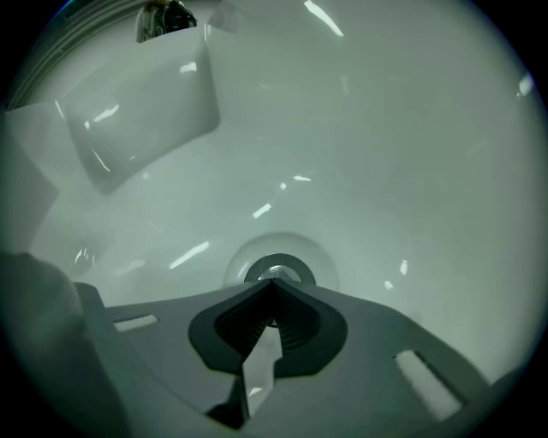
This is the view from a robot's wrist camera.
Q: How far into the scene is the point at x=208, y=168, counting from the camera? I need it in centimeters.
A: 35.1
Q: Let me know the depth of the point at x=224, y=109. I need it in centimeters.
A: 33.0
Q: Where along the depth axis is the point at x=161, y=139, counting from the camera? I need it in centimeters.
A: 31.6
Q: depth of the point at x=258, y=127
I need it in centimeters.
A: 31.8
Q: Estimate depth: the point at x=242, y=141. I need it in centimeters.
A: 33.2
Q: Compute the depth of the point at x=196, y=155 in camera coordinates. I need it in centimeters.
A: 35.3
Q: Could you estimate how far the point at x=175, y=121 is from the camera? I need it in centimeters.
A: 31.4
